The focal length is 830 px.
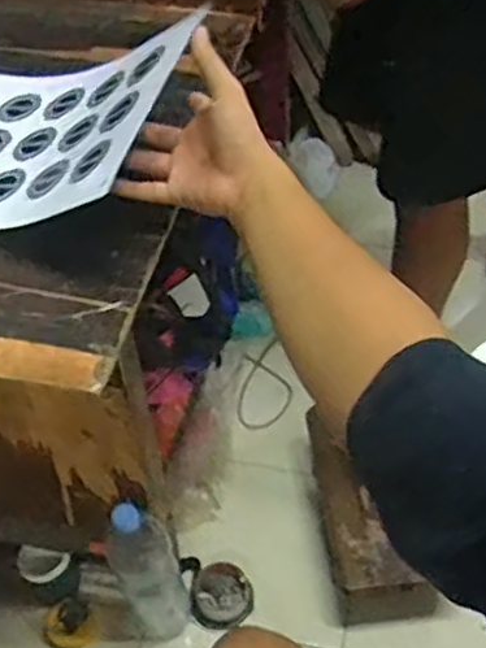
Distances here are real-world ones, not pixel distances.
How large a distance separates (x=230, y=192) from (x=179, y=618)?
81.8cm

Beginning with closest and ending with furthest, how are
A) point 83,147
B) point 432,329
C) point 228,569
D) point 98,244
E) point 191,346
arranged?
1. point 432,329
2. point 83,147
3. point 98,244
4. point 191,346
5. point 228,569

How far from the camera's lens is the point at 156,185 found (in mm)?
658

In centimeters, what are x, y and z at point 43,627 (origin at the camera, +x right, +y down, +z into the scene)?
(-30.8, 47.0, 124.6)

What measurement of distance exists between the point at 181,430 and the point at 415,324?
96.1 centimetres

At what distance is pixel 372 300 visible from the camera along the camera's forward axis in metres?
0.499

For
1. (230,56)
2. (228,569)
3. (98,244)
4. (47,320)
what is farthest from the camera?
(228,569)

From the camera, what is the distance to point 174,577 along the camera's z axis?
1.148 meters

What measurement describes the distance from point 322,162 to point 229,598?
1.080 m

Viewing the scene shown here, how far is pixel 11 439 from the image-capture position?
102.8 cm

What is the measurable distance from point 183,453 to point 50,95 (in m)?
0.717

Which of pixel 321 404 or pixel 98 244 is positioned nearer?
pixel 321 404

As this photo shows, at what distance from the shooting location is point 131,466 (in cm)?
102.5

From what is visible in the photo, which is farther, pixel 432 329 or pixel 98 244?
pixel 98 244

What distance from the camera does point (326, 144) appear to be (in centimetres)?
196.3

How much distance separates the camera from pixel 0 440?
3.407 ft

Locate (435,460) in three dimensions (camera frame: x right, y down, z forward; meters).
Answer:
(0.103, 0.073, 0.434)

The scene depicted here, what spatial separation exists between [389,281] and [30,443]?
648mm

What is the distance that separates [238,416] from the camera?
1.487 meters

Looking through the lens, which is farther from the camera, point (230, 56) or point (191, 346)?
point (191, 346)

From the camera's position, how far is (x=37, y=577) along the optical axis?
1.206 meters

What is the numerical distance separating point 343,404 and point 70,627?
0.916 metres

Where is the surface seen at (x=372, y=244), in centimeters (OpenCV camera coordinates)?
(31.0, -18.8, 199.6)
